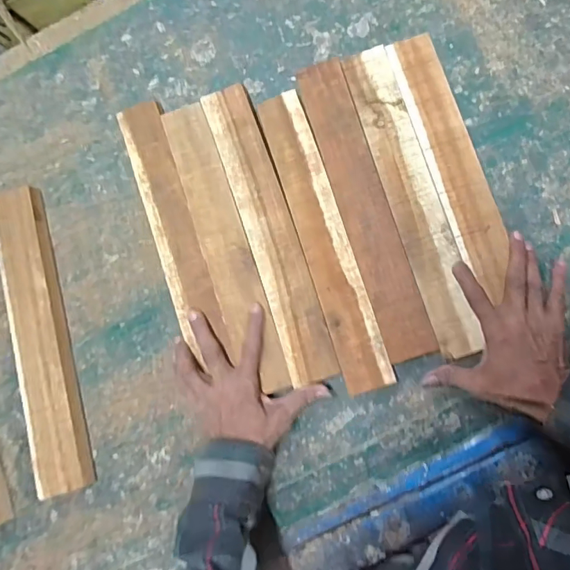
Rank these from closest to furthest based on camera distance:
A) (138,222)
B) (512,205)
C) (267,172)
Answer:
(512,205), (267,172), (138,222)

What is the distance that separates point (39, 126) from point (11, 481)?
0.437 m

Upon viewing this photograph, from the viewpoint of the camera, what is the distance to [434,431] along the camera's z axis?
476mm

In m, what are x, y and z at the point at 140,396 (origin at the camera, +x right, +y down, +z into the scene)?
(-0.161, 0.127, 0.579)

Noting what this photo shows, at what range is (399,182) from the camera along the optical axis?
483 mm

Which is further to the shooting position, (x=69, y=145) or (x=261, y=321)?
(x=69, y=145)

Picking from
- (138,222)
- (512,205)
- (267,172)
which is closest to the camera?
(512,205)

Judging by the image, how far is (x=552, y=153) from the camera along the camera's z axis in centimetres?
46.0

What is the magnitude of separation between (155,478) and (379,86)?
51.8 cm

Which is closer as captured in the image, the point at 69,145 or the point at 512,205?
the point at 512,205

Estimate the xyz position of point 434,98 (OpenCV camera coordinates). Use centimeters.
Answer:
(17.3, -21.6, 48.0)

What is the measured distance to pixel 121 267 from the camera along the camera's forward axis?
600mm

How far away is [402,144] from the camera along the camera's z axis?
1.592ft

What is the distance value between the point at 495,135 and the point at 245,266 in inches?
12.94

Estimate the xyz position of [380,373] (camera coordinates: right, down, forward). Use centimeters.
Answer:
(10.7, 9.4, 48.4)

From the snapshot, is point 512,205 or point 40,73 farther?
point 40,73

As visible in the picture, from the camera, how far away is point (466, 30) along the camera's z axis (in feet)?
1.621

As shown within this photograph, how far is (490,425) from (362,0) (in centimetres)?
53.1

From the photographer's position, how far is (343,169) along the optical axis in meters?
0.506

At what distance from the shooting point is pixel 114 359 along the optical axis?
1.926 ft

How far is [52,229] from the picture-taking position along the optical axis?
0.619m

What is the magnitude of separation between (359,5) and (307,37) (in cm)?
7.5
